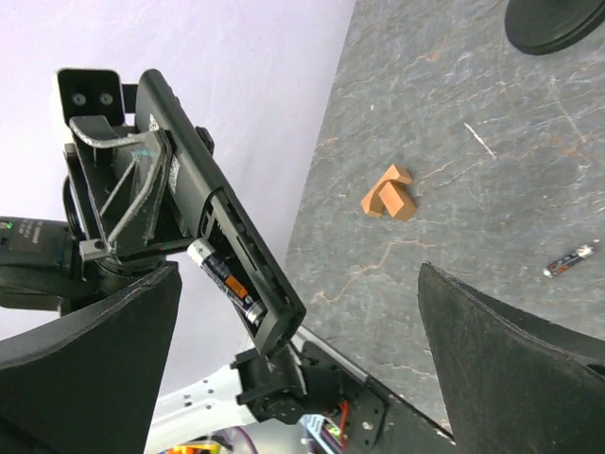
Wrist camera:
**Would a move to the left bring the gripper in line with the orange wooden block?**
nope

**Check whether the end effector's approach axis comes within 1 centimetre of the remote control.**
nope

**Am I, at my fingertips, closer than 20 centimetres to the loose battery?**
nope

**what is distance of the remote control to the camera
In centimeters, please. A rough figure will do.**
approx. 17 centimetres

